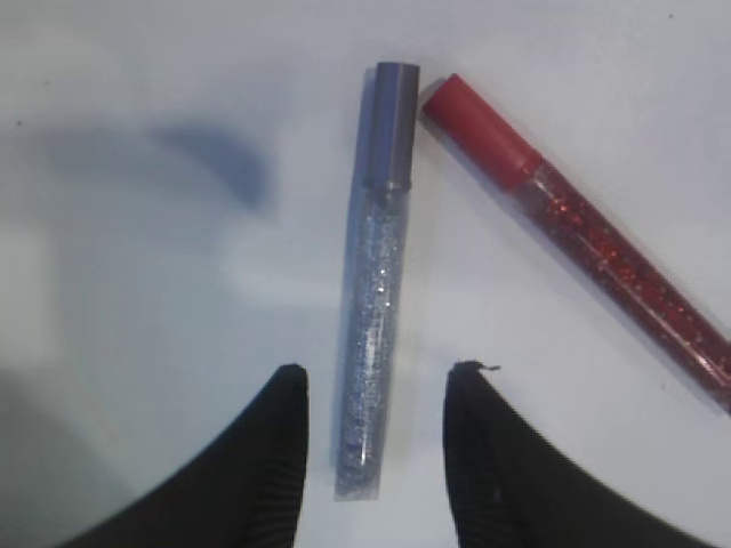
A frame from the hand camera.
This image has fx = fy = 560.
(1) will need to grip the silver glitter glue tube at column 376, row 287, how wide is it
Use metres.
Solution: 0.017 m
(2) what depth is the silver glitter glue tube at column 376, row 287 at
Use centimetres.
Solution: 16.1 cm
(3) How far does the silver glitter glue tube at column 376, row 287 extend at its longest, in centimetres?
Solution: 13.6 cm
